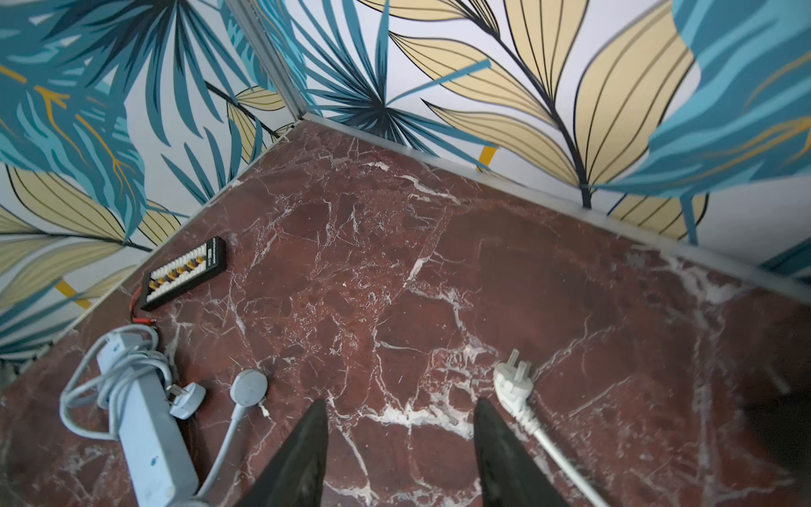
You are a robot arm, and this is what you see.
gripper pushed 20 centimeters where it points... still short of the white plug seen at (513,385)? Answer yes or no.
no

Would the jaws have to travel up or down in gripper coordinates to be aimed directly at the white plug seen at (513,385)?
down

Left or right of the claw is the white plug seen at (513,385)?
right

